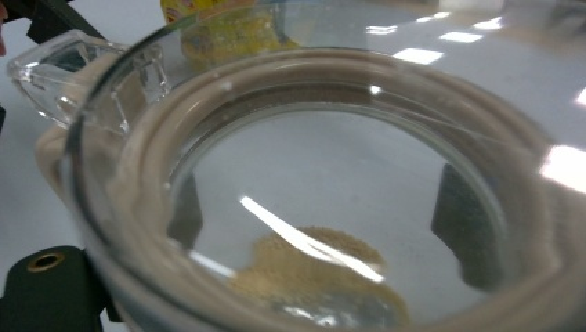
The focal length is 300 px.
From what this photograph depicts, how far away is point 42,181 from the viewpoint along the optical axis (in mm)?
191

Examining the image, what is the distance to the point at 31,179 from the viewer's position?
193 millimetres

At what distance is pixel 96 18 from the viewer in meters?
0.350

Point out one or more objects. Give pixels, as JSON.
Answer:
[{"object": "jar", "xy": [332, 180]}]

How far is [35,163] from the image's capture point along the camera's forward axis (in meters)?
0.201

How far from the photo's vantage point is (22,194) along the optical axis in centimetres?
18.6

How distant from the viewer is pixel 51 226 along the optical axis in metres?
0.170

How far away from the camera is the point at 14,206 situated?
18.0 cm
